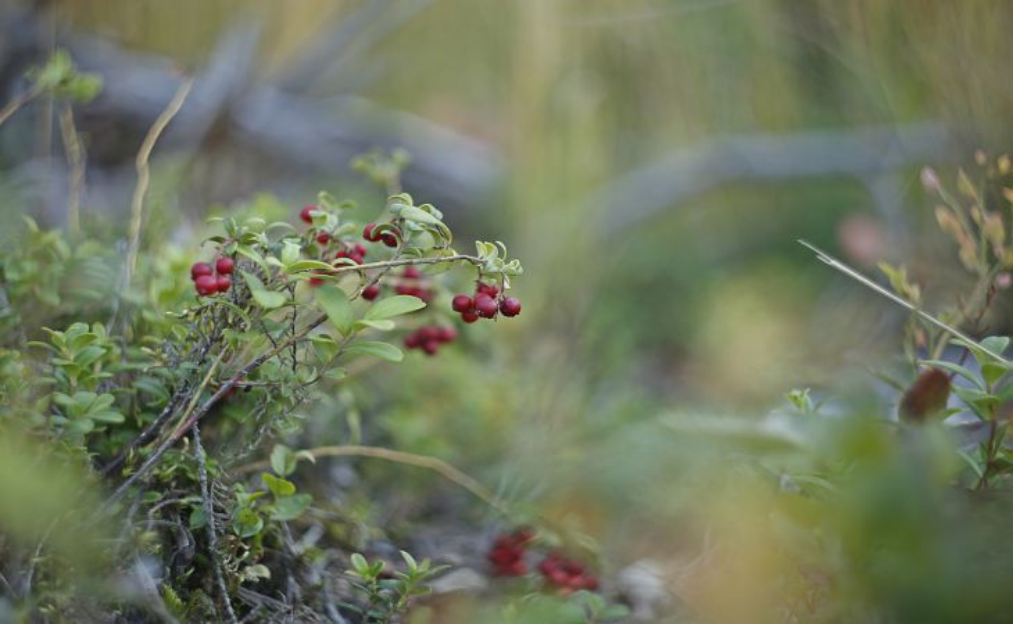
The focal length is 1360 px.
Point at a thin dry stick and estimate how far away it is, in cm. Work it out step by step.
Pixel: (403, 459)
Edge pixels: (242, 468), (508, 506)
Apparent span = √((508 − 242)² + (506 − 468)²) = 269 px
Real span ≈ 10.3 cm
Depth = focal length × real span / apparent span = 1360 × 10.3 / 269 = 52.1 cm
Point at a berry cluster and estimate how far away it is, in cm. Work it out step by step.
Pixel: (547, 567)
Edge pixels: (493, 547), (597, 584)
Apparent span = √((597 − 493)² + (584 − 547)²) = 110 px
Real span ≈ 4.2 cm
Depth = focal length × real span / apparent span = 1360 × 4.2 / 110 = 51.9 cm
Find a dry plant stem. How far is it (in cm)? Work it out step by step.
Pixel: (246, 373)
Edge pixels: (104, 504), (460, 254)
Apparent span = √((460 − 104)² + (504 − 254)²) = 435 px
Real span ≈ 13.3 cm
Depth = focal length × real span / apparent span = 1360 × 13.3 / 435 = 41.6 cm
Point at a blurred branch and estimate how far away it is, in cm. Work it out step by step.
Pixel: (282, 119)
Edge pixels: (70, 49), (498, 174)
Apparent span = √((498 − 70)² + (174 − 49)²) = 446 px
Real span ≈ 33.1 cm
Depth = focal length × real span / apparent span = 1360 × 33.1 / 446 = 100.9 cm
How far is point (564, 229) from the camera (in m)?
0.86
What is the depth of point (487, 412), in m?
0.64
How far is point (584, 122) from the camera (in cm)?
87.7
